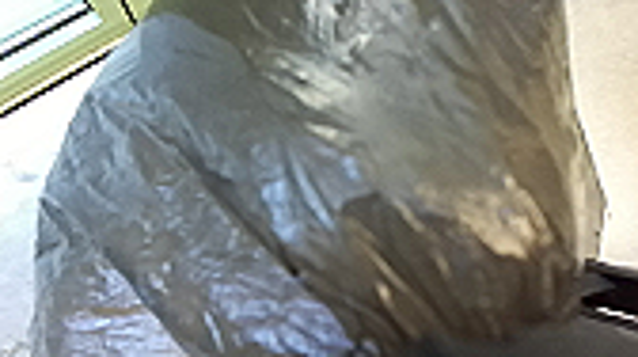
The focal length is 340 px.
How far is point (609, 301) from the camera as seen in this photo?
0.11 meters

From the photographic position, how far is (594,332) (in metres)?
0.09

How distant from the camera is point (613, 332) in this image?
0.09 meters

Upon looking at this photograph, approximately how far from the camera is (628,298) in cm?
10.0

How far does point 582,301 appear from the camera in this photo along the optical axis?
4.22 inches
